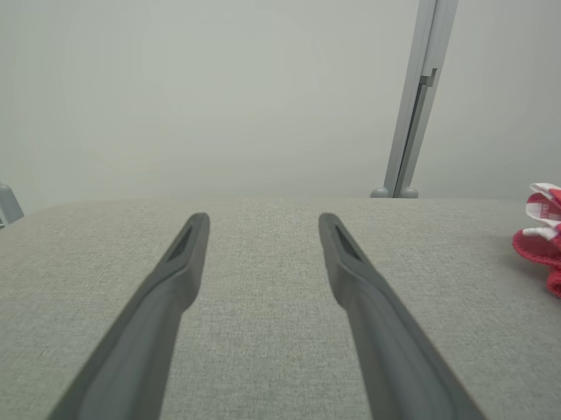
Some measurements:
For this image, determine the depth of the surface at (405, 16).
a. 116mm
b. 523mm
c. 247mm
b.
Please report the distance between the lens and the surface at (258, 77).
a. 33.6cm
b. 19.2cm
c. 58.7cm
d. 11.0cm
c.
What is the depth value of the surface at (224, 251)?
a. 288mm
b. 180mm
a.
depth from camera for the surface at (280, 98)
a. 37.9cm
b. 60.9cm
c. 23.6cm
b.
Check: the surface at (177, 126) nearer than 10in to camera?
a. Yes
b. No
b.
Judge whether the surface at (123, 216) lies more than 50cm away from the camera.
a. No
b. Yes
a.
